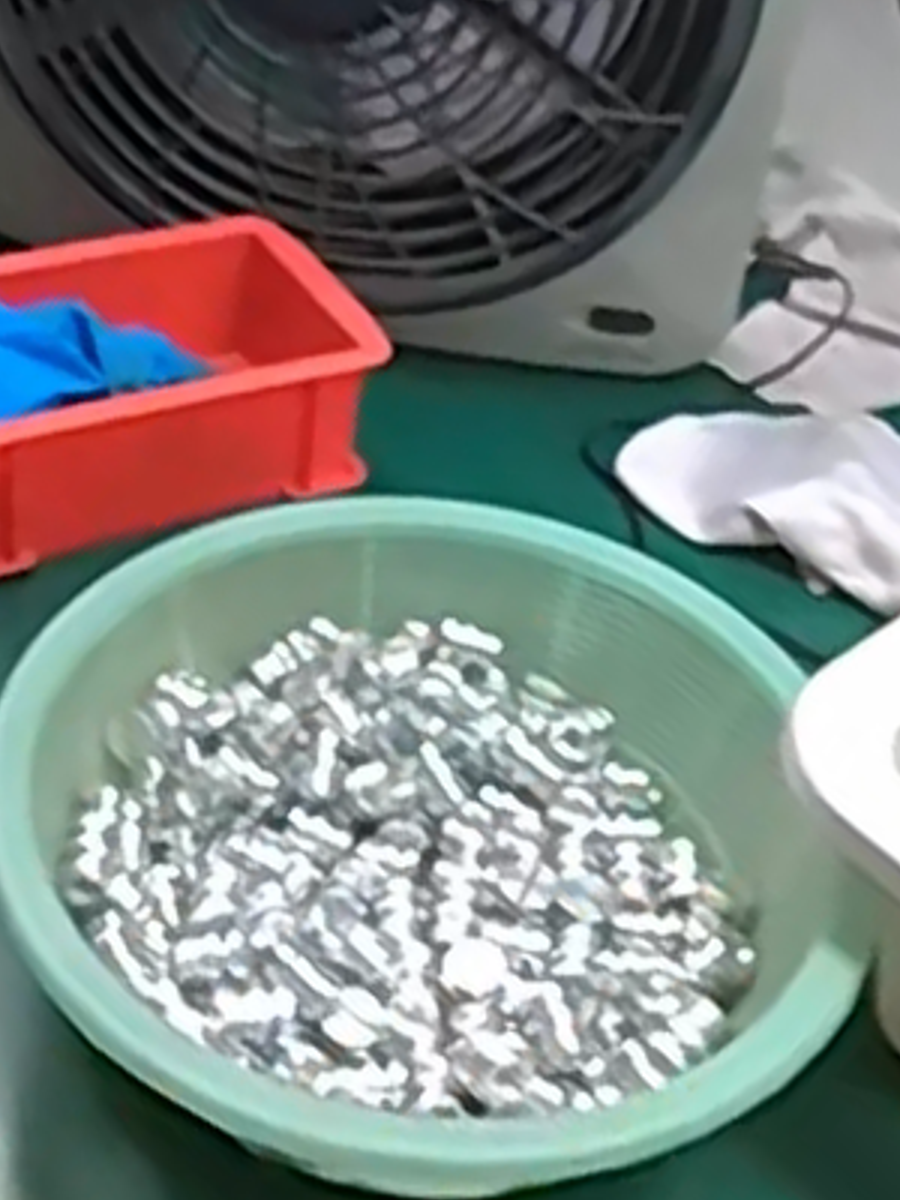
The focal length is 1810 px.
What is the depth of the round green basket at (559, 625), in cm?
40.7
